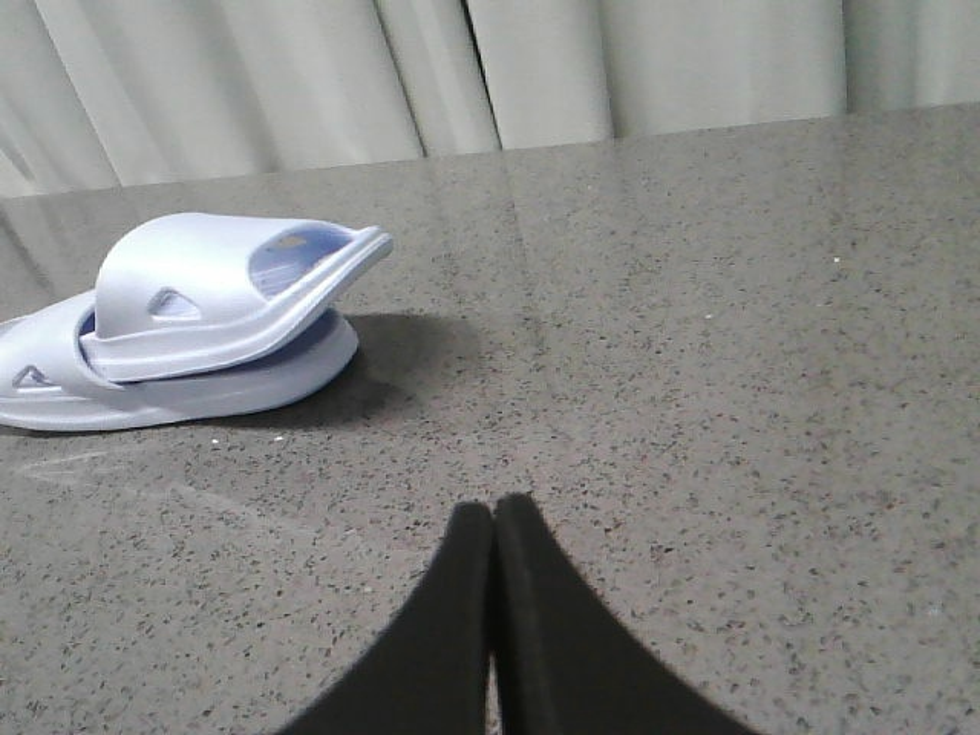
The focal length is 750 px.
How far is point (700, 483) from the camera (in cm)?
27.7
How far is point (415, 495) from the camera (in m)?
0.308
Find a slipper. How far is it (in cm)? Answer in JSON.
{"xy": [199, 291], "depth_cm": 32.2}
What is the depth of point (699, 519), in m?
0.263
